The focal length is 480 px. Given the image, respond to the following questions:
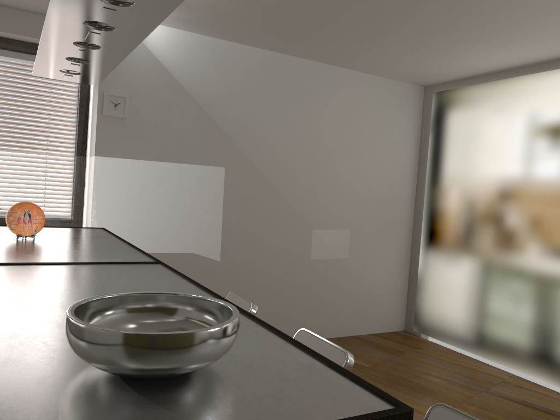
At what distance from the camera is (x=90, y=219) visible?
12.5ft

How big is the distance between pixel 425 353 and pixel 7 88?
4341 mm

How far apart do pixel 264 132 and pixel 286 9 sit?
1.29 metres

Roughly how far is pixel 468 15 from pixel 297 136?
6.14 feet

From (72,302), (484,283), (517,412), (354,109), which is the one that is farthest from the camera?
(354,109)

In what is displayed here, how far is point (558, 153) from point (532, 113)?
448 mm

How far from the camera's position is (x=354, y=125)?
497cm

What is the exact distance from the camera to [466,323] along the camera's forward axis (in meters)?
4.75

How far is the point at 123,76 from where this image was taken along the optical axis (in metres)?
3.84

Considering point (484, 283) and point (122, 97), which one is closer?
point (122, 97)

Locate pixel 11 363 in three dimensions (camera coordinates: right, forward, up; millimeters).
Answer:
(-478, 864, -273)

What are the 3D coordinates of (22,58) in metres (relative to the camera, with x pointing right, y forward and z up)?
(-1.99, 3.74, 1.17)

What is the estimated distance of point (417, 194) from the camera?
543 cm

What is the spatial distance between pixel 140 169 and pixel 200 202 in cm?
58

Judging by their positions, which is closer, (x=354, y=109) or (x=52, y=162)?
(x=52, y=162)

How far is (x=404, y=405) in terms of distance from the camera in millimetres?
798

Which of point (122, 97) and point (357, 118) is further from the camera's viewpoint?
point (357, 118)

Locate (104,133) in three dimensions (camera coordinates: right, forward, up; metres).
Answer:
(-1.38, 3.80, 0.60)

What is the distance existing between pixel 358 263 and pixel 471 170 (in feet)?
4.79

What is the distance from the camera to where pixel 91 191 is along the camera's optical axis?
152 inches

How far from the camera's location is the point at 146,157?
397 centimetres

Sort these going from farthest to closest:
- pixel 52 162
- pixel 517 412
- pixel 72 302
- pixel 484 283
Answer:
1. pixel 484 283
2. pixel 52 162
3. pixel 517 412
4. pixel 72 302

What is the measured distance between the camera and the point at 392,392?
3716 millimetres
